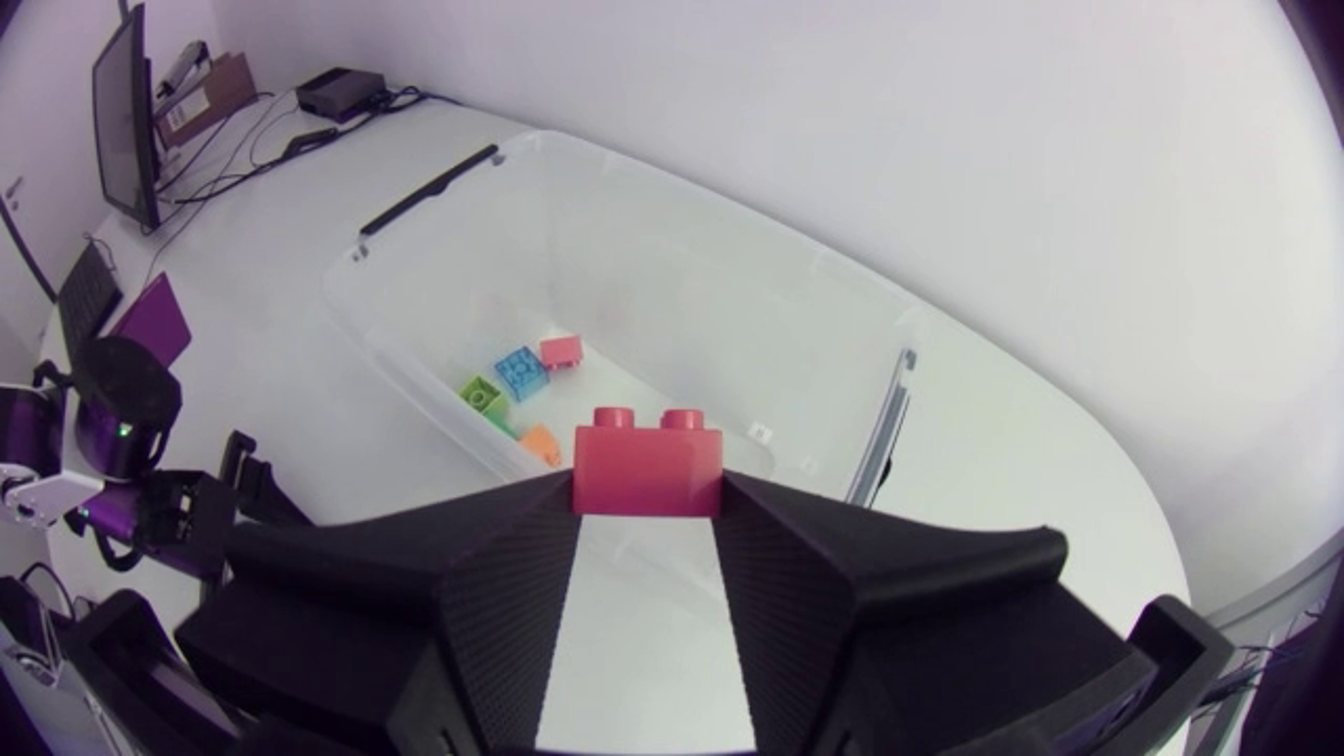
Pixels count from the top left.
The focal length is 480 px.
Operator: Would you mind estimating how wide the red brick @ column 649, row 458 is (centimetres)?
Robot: 1.8 cm
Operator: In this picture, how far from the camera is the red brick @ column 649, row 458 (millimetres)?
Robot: 95 mm
